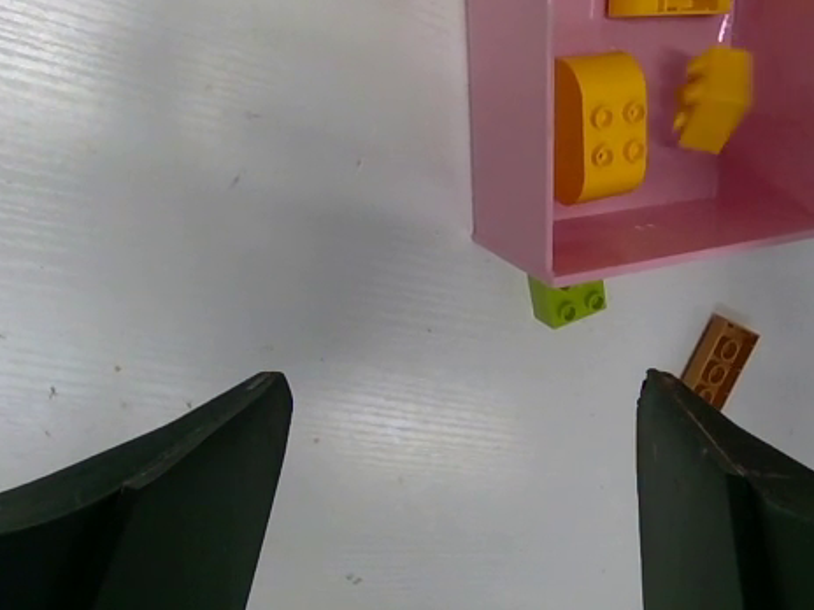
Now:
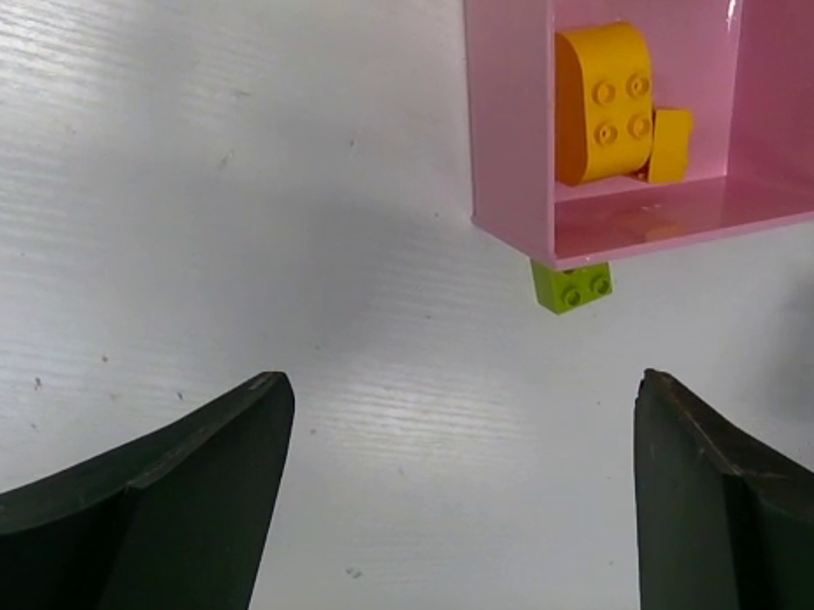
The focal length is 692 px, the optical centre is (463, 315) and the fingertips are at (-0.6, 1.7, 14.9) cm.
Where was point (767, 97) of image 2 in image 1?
[755, 123]
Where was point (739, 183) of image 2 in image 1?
[729, 205]
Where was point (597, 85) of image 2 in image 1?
[595, 109]
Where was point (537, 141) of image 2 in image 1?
[537, 163]
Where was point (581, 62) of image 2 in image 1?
[581, 87]
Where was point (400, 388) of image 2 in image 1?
[401, 398]
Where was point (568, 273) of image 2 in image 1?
[564, 289]
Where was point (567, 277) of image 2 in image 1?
[563, 293]
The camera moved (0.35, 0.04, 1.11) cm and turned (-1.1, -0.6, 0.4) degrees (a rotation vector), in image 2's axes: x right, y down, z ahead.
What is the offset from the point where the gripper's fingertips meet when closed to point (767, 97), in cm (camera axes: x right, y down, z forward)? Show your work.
In image 1: (755, 123)
Lens distortion: small
With the camera's turn undone = (755, 123) rotated by (1.1, 0.6, -0.4) degrees = (764, 106)
Disparity in y = 106 - 97 = 9 px, too small to triangulate
Estimated depth ≈ 32.3 cm
Right of the camera ≈ 14.4 cm
Down from the camera ≈ -10.3 cm
From the fingertips = (right, down, depth) - fingertips = (14.4, -10.3, 32.3) - (-0.6, 1.7, 14.9) = (15.0, -12.0, 17.4) cm
Would the fingertips close on that exact spot? no
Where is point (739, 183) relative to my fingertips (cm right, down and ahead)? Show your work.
In image 1: (729, 205)
Lens distortion: small
With the camera's turn undone = (729, 205) rotated by (1.1, 0.6, -0.4) degrees = (737, 189)
Disparity in y = 189 - 183 = 6 px, too small to triangulate
Estimated depth ≈ 34.3 cm
Right of the camera = (x - centre x) × depth / focal length = (739 - 463) × 34.3 / 692 = 13.7 cm
Down from the camera = (y - centre y) × depth / focal length = (183 - 315) × 34.3 / 692 = -6.5 cm
From the fingertips = (right, down, depth) - fingertips = (13.7, -6.5, 34.3) - (-0.6, 1.7, 14.9) = (14.3, -8.2, 19.4) cm
Would the fingertips close on that exact spot? no
